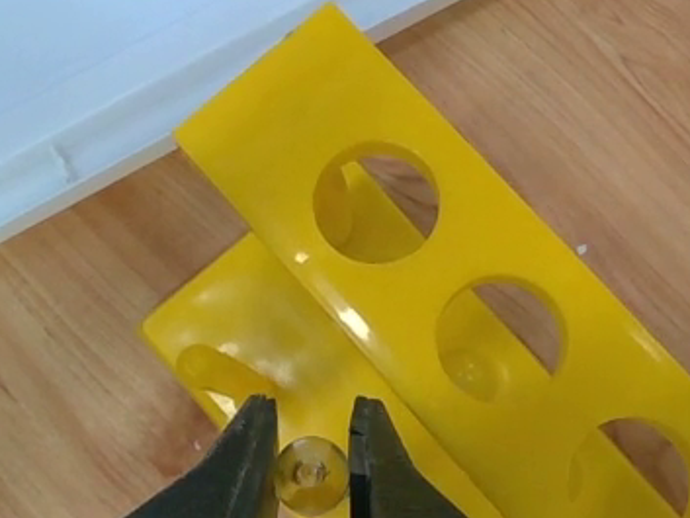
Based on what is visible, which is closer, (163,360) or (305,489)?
(305,489)

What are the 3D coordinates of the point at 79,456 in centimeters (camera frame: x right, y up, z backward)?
(-7.3, -5.4, -22.9)

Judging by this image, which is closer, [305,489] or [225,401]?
[305,489]

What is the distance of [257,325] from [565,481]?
10.7 centimetres

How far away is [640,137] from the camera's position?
241 millimetres

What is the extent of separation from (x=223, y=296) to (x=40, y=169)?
0.214ft

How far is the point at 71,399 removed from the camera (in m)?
0.233

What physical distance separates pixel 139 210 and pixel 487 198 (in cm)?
12.9

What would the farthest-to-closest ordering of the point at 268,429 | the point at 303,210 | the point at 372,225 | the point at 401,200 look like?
the point at 401,200 > the point at 372,225 > the point at 303,210 > the point at 268,429

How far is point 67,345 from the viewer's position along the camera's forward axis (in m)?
0.236

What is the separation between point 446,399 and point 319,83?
0.060m

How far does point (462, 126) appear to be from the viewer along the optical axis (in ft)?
0.803

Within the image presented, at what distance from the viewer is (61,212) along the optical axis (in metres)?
0.245

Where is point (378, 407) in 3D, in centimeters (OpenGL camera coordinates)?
(0.5, -2.4, -13.6)

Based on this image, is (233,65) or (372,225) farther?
(233,65)

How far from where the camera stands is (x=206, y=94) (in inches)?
9.46

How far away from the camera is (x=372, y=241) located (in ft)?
0.710

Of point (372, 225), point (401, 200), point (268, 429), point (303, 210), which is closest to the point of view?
point (268, 429)

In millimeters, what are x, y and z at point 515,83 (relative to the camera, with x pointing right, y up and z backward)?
(49, 51, -247)

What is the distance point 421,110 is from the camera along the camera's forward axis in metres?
0.150

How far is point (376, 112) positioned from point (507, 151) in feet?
0.331

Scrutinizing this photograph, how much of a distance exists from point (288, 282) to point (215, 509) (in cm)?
13.3

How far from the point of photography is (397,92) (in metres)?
0.151
